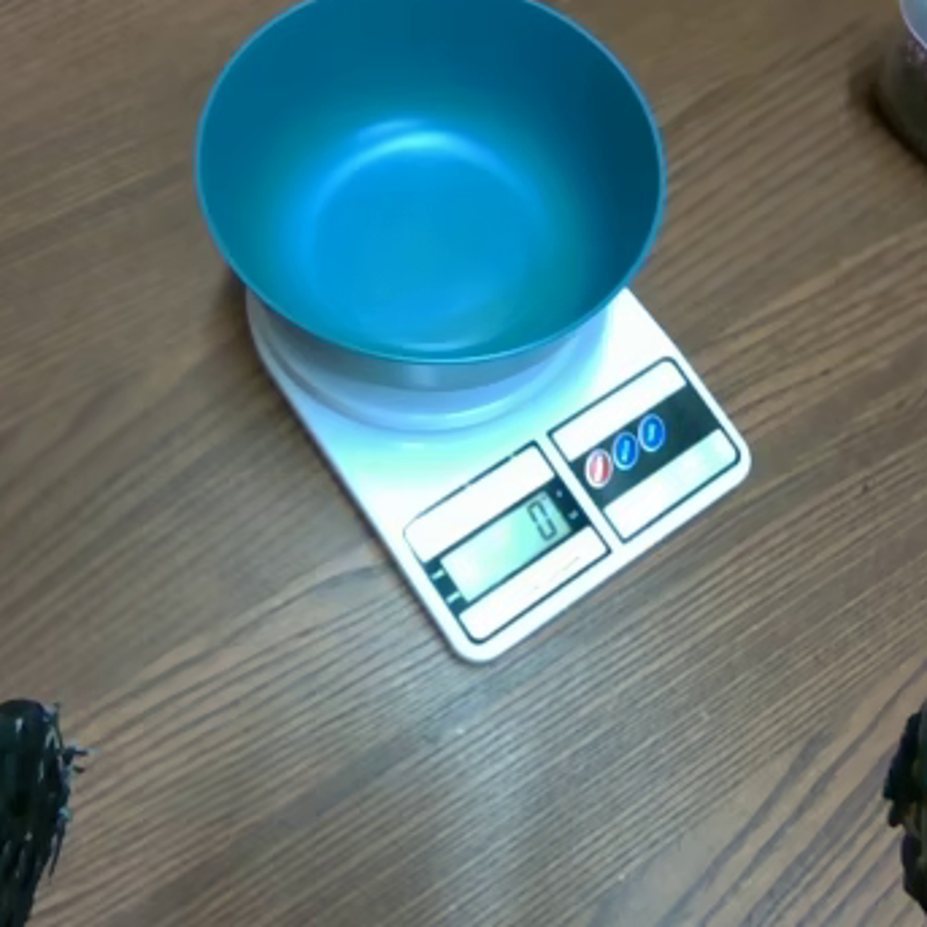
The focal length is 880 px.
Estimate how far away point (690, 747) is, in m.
0.346
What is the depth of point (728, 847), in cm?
33.4
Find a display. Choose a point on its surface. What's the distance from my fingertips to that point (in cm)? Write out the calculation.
Where the fingertips would meet: pixel (485, 753), depth ≈ 9.5 cm
Display: pixel (528, 531), depth ≈ 35.2 cm
Ahead = object depth − fingertip depth = 35.2 − 9.5 = 25.7 cm
Right of the fingertips ≈ 1.5 cm
Down from the fingertips ≈ 0.2 cm
Straight-line distance = √(ahead² + right² + down²) = √(25.7² + 1.5² + 0.2²) = 25.7 cm
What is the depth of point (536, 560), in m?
0.350
